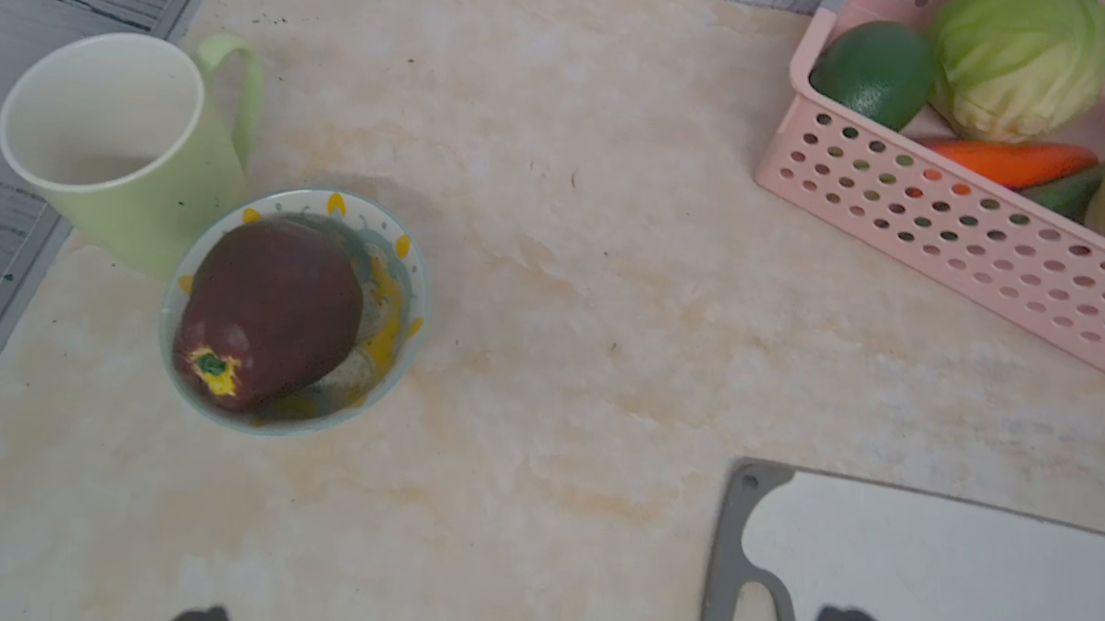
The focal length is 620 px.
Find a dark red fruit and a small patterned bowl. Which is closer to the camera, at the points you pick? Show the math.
Dark red fruit: at (266, 314), depth ~ 25.7 cm
Small patterned bowl: at (410, 282), depth ~ 29.8 cm
Comparison: 25.7 < 29.8
Closer to the camera: dark red fruit
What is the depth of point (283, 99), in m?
0.401
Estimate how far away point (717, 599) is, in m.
0.281
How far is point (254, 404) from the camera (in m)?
0.266
